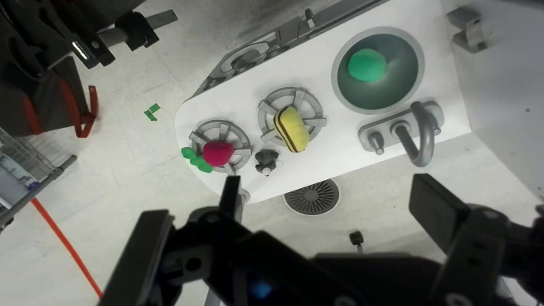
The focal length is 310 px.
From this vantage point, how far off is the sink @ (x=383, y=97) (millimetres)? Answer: Somewhere near 618 millimeters.
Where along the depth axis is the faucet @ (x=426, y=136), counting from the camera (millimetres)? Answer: Roughly 463 millimeters from the viewpoint.
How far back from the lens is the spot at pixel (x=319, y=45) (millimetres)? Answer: Roughly 572 millimeters.
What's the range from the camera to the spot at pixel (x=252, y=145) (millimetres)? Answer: Close to 691 millimeters.
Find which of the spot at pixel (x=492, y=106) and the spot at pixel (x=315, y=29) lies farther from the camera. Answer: The spot at pixel (x=315, y=29) is further.
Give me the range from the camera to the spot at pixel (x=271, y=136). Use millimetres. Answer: Maybe 657 millimeters.
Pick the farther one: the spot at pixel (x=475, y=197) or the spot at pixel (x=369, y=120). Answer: The spot at pixel (x=475, y=197), I'd say.
